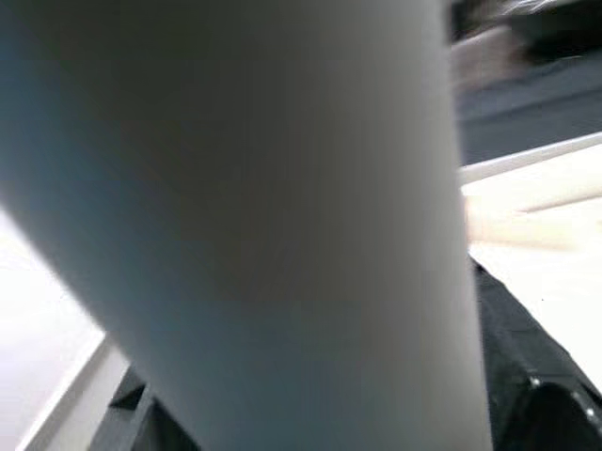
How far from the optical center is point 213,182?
47mm

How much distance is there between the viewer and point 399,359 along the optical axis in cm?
5.7

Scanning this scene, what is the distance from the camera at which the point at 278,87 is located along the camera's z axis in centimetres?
4.4

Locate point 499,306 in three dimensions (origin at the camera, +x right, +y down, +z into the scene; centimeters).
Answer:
(3.6, 1.5, 6.8)

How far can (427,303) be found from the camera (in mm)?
55

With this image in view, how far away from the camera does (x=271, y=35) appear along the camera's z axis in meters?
0.043

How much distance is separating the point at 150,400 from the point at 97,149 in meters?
0.042

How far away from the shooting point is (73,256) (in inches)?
2.06

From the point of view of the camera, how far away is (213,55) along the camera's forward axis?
1.67 inches

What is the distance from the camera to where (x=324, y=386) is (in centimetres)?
5.9

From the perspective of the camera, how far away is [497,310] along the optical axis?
6.8 cm

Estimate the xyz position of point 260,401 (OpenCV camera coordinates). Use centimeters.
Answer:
(-0.7, 2.9, 6.0)

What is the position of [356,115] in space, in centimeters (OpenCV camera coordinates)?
(0.6, -1.3, 4.5)

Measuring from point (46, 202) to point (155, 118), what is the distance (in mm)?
20

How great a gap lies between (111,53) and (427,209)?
0.043 metres

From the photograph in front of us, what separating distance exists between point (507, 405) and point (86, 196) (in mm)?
71
